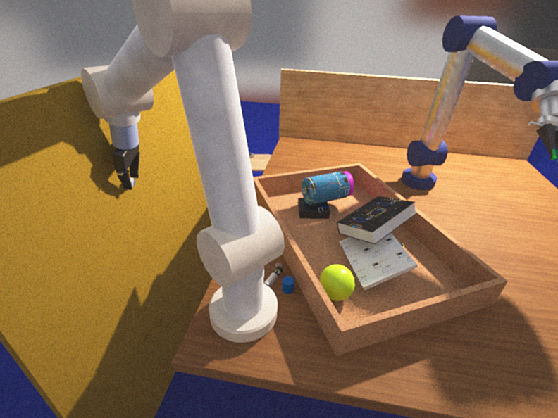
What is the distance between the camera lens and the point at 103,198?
0.86 meters

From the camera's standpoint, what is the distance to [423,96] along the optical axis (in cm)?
135.3

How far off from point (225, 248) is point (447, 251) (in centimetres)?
60.0

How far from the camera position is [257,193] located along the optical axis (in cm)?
100.3

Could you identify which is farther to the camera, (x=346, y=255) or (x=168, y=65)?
(x=346, y=255)

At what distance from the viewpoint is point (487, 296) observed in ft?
2.27

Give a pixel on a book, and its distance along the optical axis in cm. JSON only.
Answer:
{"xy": [377, 260], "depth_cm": 76.3}

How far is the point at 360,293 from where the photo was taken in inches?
29.04

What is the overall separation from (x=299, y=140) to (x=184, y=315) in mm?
997

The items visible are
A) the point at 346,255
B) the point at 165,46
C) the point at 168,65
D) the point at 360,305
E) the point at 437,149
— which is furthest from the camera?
the point at 437,149

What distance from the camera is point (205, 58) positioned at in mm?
420

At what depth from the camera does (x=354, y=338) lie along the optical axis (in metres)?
0.60

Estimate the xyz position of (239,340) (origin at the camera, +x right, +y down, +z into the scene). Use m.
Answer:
(-0.075, 0.253, 0.619)

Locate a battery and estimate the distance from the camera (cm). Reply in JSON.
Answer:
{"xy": [273, 276], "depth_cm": 75.2}

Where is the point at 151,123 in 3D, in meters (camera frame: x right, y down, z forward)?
(-0.415, -0.279, 1.050)

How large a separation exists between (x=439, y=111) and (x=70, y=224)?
3.567ft

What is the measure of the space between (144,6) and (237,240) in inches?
13.46

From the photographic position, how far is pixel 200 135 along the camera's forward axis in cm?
46.2

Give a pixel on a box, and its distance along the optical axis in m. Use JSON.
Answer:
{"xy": [313, 210], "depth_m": 0.969}

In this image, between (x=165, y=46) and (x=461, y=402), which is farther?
(x=461, y=402)
